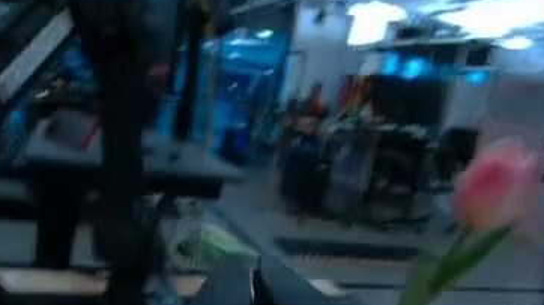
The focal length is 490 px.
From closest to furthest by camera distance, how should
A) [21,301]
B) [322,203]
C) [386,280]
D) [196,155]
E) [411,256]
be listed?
[21,301] → [196,155] → [386,280] → [411,256] → [322,203]

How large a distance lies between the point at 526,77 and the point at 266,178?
2.55m

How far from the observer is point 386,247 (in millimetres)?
4105

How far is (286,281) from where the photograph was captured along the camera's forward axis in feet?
0.29

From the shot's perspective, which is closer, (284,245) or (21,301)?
(21,301)

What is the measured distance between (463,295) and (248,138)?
8.977 ft

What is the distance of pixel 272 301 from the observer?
82 mm

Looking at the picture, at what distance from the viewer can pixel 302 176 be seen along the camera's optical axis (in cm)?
481.7

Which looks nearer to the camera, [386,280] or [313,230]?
[386,280]

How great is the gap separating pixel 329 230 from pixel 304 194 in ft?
2.14

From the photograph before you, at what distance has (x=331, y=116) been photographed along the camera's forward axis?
17.128 feet

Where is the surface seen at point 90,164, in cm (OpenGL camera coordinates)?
(-33.9, -2.2, -88.1)

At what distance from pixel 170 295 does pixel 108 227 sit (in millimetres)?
135

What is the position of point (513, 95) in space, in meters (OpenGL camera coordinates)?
(2.187, 0.510, -4.867)

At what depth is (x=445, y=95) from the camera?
4.66m

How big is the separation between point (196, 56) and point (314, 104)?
3.91 metres

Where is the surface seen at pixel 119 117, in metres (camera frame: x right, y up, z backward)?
(-0.165, 0.038, -0.517)

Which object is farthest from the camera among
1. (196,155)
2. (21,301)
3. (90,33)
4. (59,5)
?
(196,155)

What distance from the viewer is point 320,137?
4.98 meters

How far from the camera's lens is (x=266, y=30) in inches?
205.33

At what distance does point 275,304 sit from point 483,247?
236mm

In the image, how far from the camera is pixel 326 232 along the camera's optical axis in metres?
4.16

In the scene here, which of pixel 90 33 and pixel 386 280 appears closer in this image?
pixel 90 33
